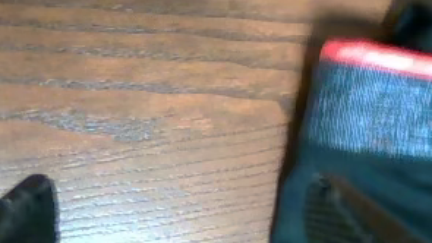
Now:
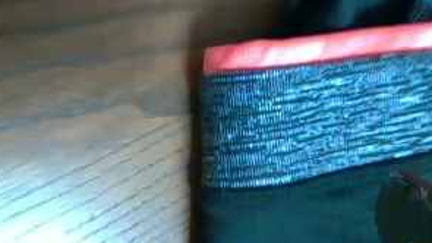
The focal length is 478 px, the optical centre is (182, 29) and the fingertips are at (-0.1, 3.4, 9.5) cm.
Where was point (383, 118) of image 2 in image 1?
out of view
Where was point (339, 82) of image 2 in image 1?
[416, 91]
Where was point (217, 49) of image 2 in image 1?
[332, 40]
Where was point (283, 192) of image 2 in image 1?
[352, 154]
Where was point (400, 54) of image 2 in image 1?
out of view
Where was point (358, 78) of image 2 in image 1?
[431, 93]
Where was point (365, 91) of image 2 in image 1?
out of view
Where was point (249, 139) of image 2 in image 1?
[338, 109]
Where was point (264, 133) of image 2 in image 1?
[350, 109]
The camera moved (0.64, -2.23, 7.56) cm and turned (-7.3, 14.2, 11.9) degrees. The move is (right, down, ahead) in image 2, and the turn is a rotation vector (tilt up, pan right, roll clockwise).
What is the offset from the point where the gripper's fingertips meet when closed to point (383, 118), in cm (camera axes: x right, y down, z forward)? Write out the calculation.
Same point in image 1: out of view, so can't triangulate
Depth by eye ~ 16.5 cm
Right of the camera = (x - centre x) * depth / focal length = (383 - 182) * 16.5 / 478 = 6.9 cm
Down from the camera = (y - centre y) * depth / focal length = (118 - 29) * 16.5 / 478 = 3.1 cm
Offset = (right, down, depth) - fingertips = (6.9, 3.1, 16.5) - (-0.1, 3.4, 9.5) = (7.0, -0.3, 7.0) cm
Would closing now pinch that exact spot? no
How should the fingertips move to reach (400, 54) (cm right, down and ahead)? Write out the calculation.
Same point in image 1: out of view, so can't triangulate
Depth by eye ~ 16.4 cm
Right of the camera = (x - centre x) * depth / focal length = (400 - 182) * 16.4 / 478 = 7.5 cm
Down from the camera = (y - centre y) * depth / focal length = (54 - 29) * 16.4 / 478 = 0.9 cm
Offset = (right, down, depth) - fingertips = (7.5, 0.9, 16.4) - (-0.1, 3.4, 9.5) = (7.6, -2.5, 6.9) cm
Would closing now pinch that exact spot? no
